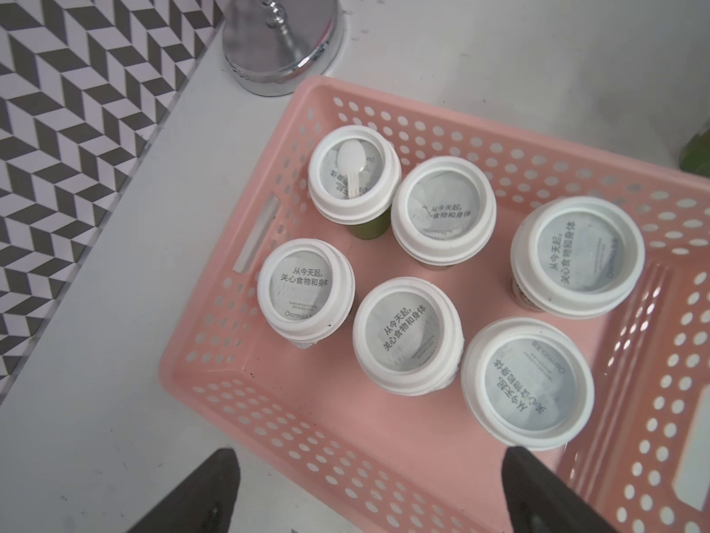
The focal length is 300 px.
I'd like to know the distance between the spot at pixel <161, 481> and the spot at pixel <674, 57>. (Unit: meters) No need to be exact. 0.59 m
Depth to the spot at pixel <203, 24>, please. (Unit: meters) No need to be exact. 0.42 m
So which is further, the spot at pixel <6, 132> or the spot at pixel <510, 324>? the spot at pixel <6, 132>
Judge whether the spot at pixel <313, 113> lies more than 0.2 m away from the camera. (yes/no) yes
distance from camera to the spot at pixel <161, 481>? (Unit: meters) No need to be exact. 0.27 m
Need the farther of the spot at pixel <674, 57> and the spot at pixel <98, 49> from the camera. the spot at pixel <98, 49>
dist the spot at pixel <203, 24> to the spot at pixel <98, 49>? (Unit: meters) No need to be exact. 0.14 m
